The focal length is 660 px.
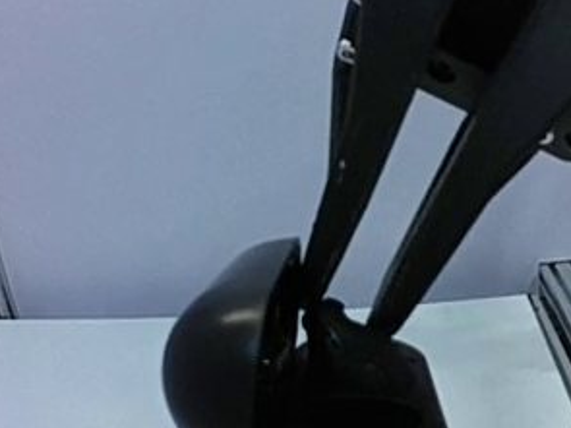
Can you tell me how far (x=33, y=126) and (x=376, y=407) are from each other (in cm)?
79.9

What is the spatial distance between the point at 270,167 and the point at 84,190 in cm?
24.5

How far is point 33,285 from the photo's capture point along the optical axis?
0.883 m

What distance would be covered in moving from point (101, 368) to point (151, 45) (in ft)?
1.222

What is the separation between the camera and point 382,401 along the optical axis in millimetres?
94

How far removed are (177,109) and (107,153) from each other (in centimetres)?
11.0

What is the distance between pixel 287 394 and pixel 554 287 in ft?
2.321

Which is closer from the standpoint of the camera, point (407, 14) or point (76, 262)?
point (407, 14)

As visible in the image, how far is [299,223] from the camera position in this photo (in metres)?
0.796

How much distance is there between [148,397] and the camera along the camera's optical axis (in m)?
0.640

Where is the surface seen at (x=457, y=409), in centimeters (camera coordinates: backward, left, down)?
(-55.7, -15.0, 17.6)

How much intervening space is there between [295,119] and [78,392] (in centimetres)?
38.8

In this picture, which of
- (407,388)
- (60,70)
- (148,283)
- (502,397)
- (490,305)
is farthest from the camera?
(148,283)

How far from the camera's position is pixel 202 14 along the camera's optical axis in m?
0.729

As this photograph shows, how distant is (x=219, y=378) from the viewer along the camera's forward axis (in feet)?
0.263

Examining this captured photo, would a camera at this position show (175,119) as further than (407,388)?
Yes

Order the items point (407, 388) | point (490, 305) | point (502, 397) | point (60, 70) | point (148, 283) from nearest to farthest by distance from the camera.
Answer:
1. point (407, 388)
2. point (502, 397)
3. point (490, 305)
4. point (60, 70)
5. point (148, 283)

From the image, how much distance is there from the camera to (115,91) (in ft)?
2.537

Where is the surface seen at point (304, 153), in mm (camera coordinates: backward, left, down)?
(-768, -22, -70)

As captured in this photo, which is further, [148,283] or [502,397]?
[148,283]

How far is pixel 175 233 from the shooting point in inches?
32.39

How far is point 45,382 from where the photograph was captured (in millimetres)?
686

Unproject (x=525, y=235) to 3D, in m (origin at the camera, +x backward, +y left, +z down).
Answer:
(-0.766, -0.291, 0.028)
